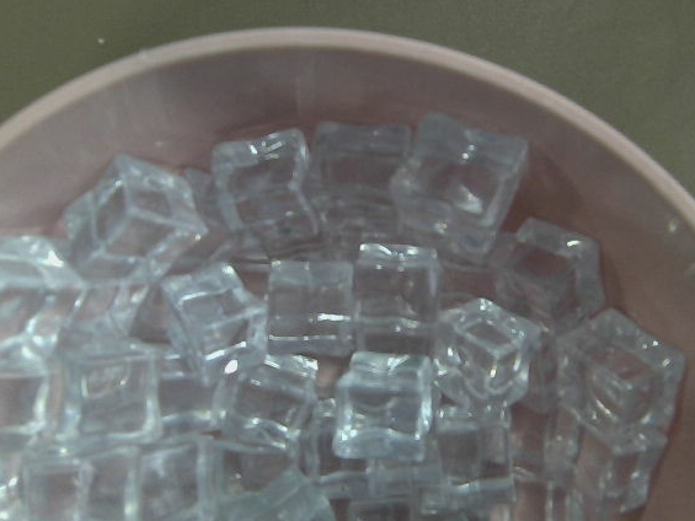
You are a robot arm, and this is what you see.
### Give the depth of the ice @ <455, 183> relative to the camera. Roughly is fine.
Maybe 13 cm.

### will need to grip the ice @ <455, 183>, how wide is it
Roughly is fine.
3 cm, roughly.

